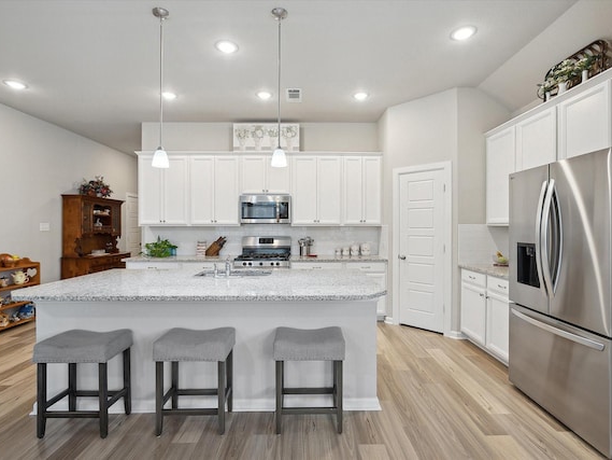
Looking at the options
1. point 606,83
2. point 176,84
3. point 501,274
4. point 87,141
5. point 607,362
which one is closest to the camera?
point 607,362

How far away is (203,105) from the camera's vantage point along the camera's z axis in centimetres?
467

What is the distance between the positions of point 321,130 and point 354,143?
1.78 ft

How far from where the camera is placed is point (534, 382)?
249cm

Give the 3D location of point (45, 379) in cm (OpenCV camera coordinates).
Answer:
(-157, 90, 218)

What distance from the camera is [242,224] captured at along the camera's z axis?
204 inches

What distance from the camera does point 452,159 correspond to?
4120mm

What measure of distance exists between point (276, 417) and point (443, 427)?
1.09m

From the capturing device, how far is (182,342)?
2140mm

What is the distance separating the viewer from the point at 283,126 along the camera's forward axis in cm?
517

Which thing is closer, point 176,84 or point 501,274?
point 501,274

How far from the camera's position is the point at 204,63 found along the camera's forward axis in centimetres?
352

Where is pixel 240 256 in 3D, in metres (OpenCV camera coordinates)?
(-0.92, 0.38, 5.03)

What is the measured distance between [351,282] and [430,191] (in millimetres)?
2299

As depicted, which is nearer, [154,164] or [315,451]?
[315,451]

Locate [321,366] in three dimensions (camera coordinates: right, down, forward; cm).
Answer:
(11, 95, 248)

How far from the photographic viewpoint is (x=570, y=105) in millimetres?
2744

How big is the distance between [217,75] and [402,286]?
3.34 metres

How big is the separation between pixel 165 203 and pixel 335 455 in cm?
416

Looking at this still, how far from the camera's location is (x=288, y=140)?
204 inches

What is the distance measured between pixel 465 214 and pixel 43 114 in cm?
580

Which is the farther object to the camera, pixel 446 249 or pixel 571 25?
pixel 446 249

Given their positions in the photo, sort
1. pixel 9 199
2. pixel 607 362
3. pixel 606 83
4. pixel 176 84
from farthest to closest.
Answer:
pixel 9 199 → pixel 176 84 → pixel 606 83 → pixel 607 362
